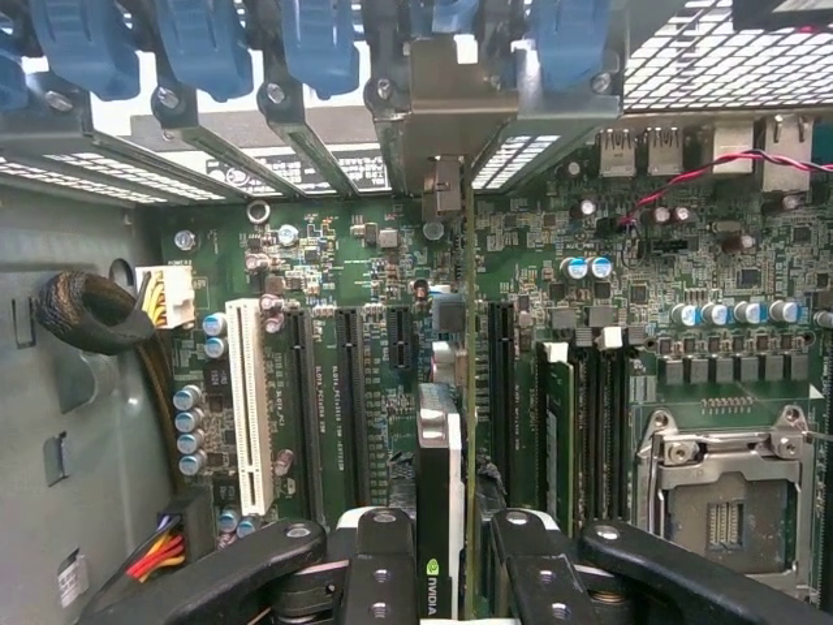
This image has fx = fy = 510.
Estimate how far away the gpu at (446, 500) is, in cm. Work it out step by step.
Real size ≈ 1.1 cm
Edges: (417, 500), (464, 500)
Size in pixels = 464 - 417 = 47 px
Distance = focal length × real size / size in pixels = 510 × 1.1 / 47 = 11.9 cm
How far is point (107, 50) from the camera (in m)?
0.08
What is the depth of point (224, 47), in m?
0.08
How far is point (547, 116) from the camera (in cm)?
9.7
